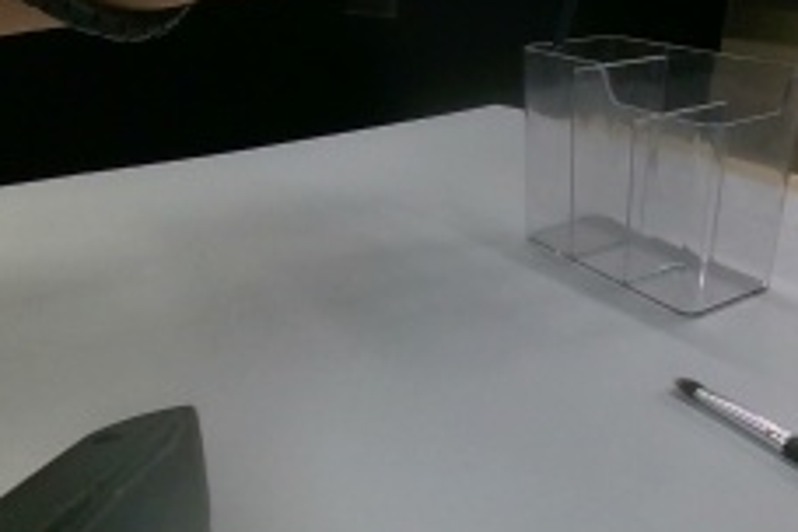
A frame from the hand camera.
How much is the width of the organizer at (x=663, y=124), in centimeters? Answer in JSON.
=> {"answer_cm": 12.9}
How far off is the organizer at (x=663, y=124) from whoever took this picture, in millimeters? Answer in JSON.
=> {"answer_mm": 312}
